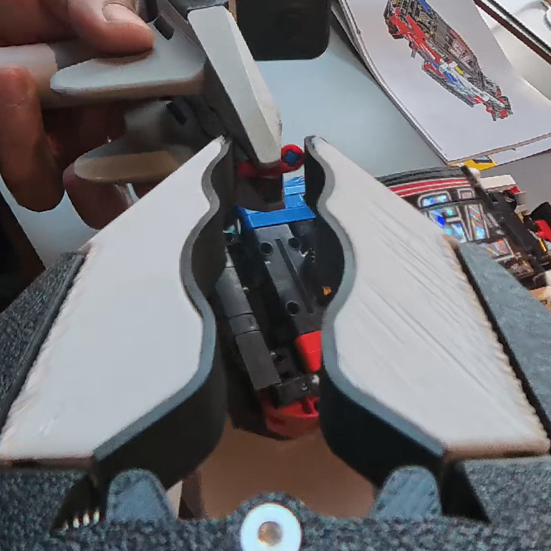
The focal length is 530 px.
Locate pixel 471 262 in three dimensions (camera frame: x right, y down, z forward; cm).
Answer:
(3.4, -0.3, 9.3)

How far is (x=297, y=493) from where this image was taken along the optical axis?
0.26 m

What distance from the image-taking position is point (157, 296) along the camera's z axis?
0.282 ft

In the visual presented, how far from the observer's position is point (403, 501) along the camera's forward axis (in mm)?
62

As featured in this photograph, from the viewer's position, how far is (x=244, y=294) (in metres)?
0.24

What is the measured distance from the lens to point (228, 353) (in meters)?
0.27

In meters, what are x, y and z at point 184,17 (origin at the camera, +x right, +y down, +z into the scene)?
(-0.030, -0.084, 0.160)

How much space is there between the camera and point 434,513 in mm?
62

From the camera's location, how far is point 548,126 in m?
0.49

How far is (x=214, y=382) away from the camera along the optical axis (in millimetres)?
75

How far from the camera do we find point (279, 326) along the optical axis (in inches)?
9.64
